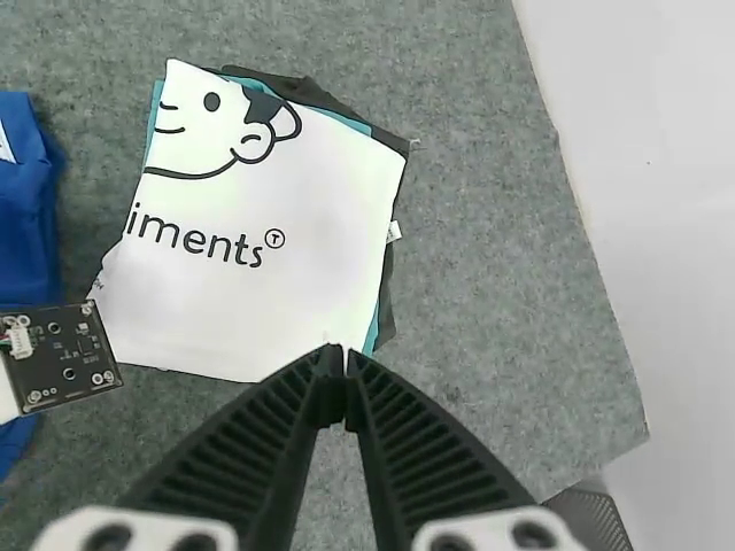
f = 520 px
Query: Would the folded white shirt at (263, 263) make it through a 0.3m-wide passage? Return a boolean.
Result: True
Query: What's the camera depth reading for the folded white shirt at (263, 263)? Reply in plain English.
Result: Depth: 0.298m.
